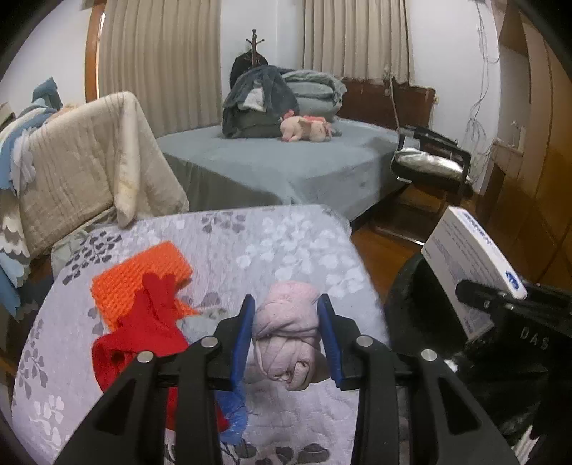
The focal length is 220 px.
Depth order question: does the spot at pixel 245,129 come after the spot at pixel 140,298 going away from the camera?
yes
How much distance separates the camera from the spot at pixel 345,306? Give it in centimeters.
24 centimeters.
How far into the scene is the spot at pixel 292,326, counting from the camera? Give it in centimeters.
It's 10 centimeters away.
